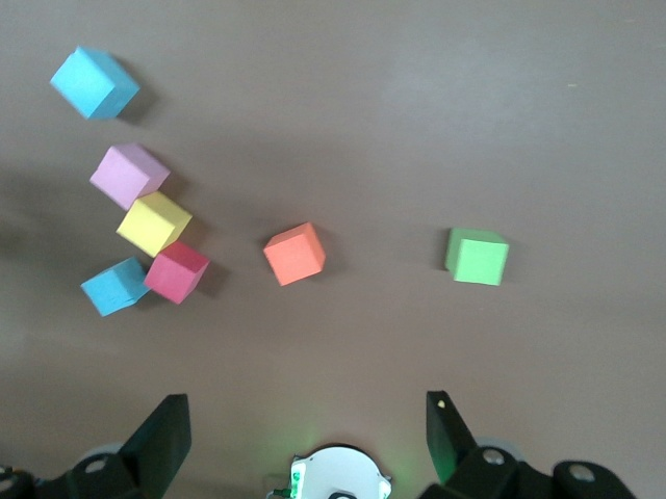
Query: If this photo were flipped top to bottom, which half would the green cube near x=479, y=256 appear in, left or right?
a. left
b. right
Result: b
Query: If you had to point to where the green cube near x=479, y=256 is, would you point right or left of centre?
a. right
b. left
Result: a
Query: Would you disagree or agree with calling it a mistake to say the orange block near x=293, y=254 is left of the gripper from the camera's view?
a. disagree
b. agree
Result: a
